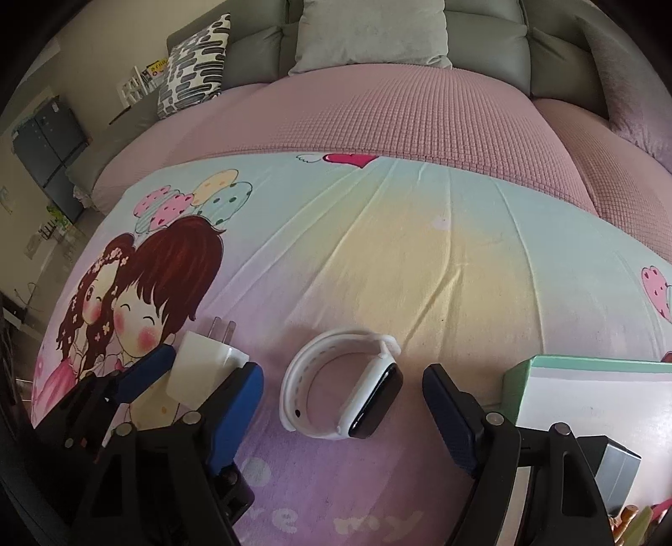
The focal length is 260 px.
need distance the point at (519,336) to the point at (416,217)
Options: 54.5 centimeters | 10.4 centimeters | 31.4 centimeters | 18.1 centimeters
10.4 centimeters

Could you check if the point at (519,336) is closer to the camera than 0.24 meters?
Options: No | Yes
Yes

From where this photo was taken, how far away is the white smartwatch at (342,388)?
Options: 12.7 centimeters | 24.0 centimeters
12.7 centimeters

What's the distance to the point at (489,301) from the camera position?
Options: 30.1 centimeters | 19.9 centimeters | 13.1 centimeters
13.1 centimeters

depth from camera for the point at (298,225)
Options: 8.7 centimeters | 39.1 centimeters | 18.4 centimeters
18.4 centimeters

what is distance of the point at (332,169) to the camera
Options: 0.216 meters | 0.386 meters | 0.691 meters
0.216 meters

